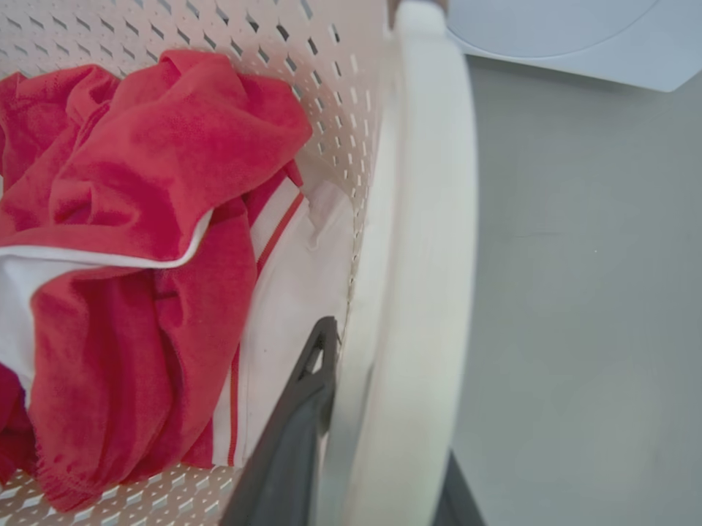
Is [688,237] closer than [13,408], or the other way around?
[13,408]

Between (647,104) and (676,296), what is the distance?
0.11 metres

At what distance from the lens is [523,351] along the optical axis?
20.0cm

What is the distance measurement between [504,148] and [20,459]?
283 millimetres

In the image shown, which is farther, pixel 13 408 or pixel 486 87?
pixel 486 87

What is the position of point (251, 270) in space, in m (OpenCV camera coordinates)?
(-0.045, 0.004, 0.164)

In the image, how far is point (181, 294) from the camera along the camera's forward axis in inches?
5.80

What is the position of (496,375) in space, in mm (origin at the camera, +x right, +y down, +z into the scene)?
(82, 63, 200)

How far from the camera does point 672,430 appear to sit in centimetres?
18.8

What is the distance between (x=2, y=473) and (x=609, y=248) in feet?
1.00

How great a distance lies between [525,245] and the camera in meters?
0.21

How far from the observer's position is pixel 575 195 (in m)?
0.21

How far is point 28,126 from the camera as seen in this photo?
0.633 feet

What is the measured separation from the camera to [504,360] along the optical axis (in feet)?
0.66

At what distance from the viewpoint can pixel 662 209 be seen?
0.20 metres

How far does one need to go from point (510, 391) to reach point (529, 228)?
3.68 inches

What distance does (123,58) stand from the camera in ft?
0.55

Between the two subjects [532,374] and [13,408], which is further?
[532,374]

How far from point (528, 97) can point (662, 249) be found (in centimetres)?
11.4

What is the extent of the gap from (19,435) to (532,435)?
0.25 m

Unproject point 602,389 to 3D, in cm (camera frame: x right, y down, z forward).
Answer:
(13.8, 7.0, 19.2)
